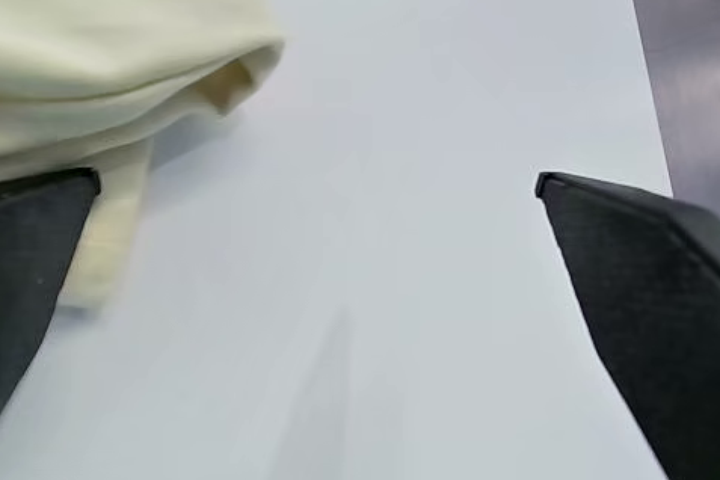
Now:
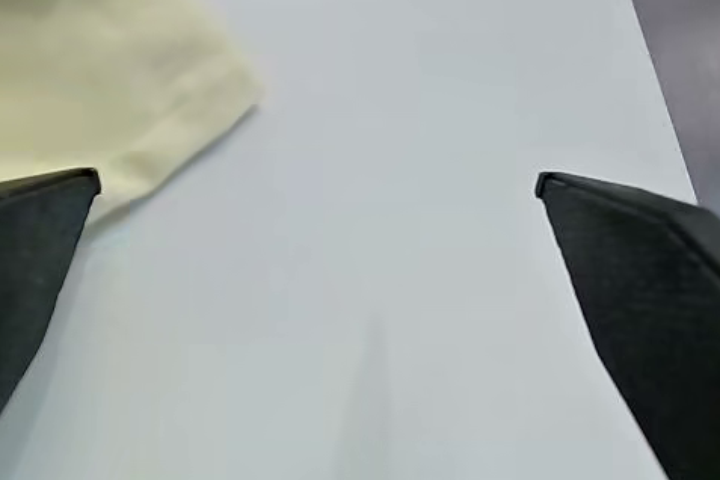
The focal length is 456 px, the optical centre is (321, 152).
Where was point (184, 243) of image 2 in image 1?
[381, 175]
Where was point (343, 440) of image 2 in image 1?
[462, 328]
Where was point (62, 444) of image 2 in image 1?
[330, 290]
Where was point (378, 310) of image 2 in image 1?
[481, 245]
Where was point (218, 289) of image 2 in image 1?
[398, 209]
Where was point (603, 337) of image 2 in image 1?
on the gripper
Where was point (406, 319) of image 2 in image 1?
[497, 255]
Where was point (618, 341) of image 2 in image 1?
on the gripper
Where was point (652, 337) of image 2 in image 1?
on the gripper
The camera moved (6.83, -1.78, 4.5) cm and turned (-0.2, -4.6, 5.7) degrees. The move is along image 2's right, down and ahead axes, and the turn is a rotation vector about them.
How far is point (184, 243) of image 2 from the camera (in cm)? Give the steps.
Match in image 1: (381, 175)
Lens distortion: small
Without the rotation = (381, 175) rotated by (0.2, 4.6, -5.7) degrees = (421, 166)
Disparity in x = 421 - 184 = 237 px
Pixels from centre = 421 - 321 = 100 px
Depth = (focal length * move right - pixels from centre * move ahead) / disparity = (456 * 6.83 - 100 * 4.5) / 237 = (3114.48 - 450) / 237 = 2664.48 / 237 = 11.2 cm
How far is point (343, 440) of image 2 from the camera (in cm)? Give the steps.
Match in image 1: (462, 328)
Lens distortion: small
Without the rotation = (462, 328) rotated by (0.2, 4.6, -5.7) degrees = (520, 314)
Disparity in x = 520 - 343 = 177 px
Pixels from centre = 520 - 321 = 199 px
Depth = (focal length * move right - pixels from centre * move ahead) / disparity = (456 * 6.83 - 199 * 4.5) / 177 = (3114.48 - 895.5) / 177 = 2218.98 / 177 = 12.5 cm
